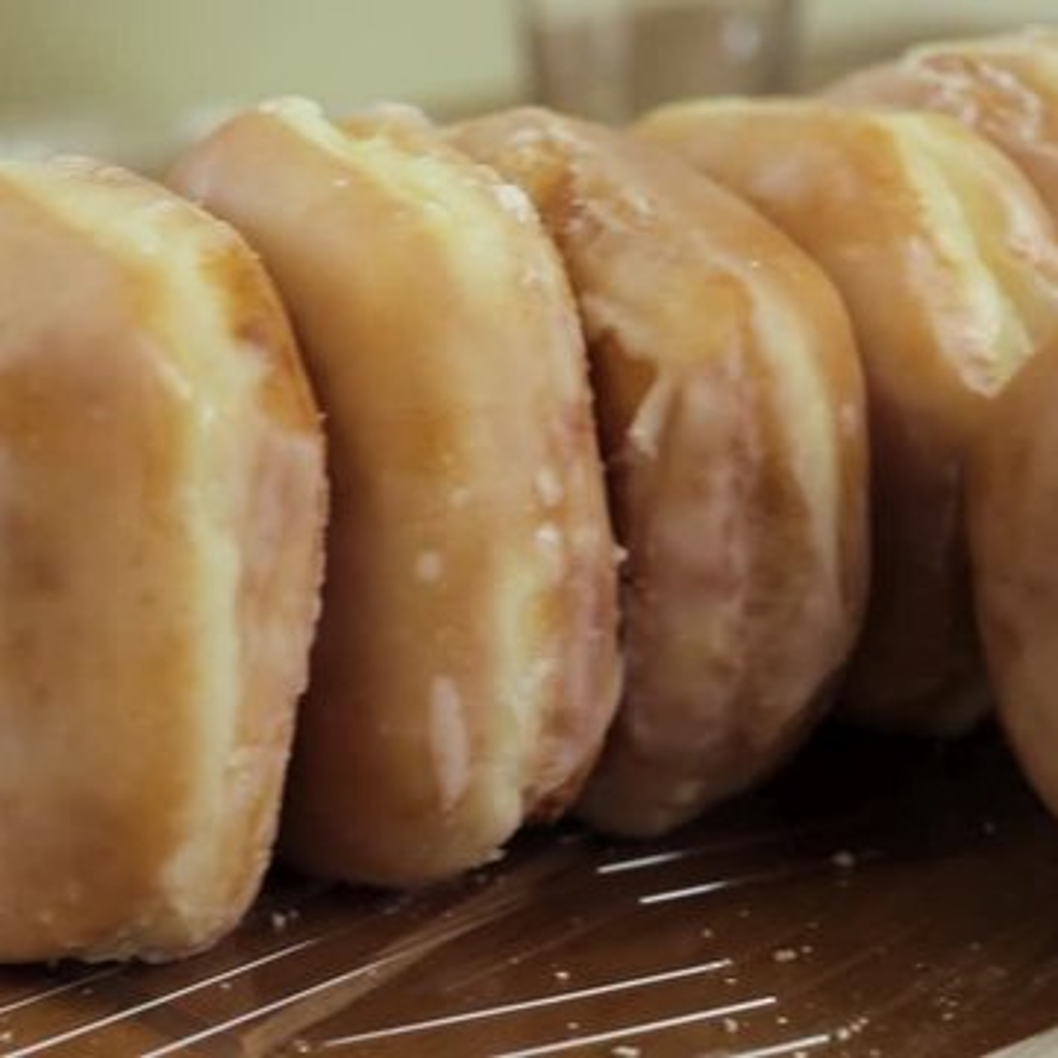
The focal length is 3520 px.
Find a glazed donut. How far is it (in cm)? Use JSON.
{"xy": [57, 562], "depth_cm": 38.6}
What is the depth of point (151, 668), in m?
0.385
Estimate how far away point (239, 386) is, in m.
0.388
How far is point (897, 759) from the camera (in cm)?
46.8
